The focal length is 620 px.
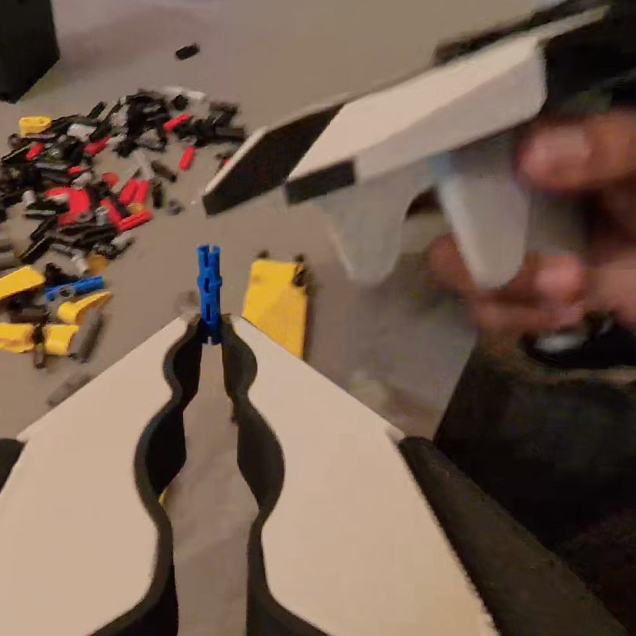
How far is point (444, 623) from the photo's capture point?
0.225ft

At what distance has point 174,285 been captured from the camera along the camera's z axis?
0.259 m

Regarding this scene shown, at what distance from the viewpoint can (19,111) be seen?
0.329m

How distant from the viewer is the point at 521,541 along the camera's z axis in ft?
0.268

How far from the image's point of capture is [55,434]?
8.9cm

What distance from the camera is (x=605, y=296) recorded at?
0.226 meters

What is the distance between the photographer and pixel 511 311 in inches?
8.99
